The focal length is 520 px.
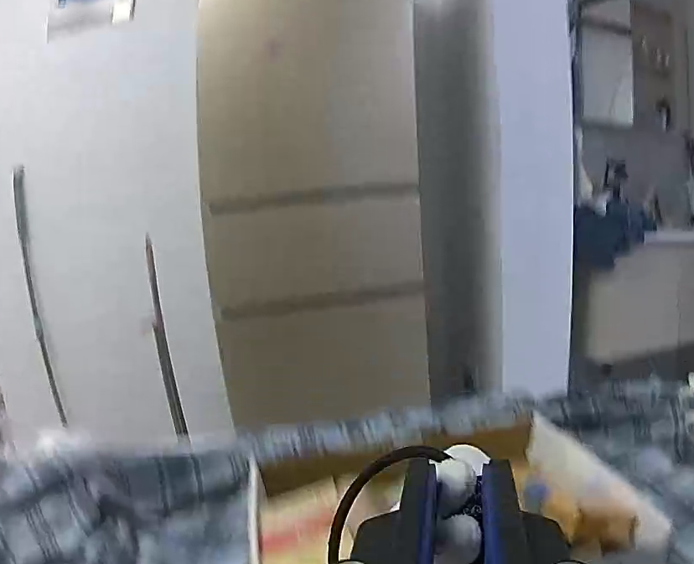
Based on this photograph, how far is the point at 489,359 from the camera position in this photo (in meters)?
1.506

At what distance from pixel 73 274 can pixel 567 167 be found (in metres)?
1.592

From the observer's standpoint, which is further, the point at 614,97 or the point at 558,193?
the point at 614,97

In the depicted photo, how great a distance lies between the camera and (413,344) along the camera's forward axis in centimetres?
128.7

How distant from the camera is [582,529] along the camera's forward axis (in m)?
0.261

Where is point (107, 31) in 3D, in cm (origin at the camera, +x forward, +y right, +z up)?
(146.7, -84.8, 84.9)

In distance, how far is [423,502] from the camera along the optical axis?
98mm

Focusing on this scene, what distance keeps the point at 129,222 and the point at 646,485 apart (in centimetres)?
161.2

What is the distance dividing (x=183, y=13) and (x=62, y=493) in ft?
5.283

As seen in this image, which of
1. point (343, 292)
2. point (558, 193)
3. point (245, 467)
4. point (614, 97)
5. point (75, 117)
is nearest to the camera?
point (245, 467)

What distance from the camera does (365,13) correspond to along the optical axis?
1.137 meters

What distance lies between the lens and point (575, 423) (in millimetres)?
439

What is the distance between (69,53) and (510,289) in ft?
5.409

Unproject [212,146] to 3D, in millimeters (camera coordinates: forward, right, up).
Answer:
(1128, -315, 310)

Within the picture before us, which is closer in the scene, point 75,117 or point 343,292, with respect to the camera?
point 343,292

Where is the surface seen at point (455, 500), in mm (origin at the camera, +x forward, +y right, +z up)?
(111, 24, -51)

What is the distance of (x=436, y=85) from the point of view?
1.698 metres

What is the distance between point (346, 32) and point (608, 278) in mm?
1039

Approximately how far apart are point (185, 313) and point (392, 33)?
1.063 meters

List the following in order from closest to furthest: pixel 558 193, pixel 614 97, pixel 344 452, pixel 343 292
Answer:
pixel 344 452, pixel 343 292, pixel 558 193, pixel 614 97

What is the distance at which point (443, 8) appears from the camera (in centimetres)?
160.2

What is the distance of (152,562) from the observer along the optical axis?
11.75 inches

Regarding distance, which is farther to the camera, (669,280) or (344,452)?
(669,280)
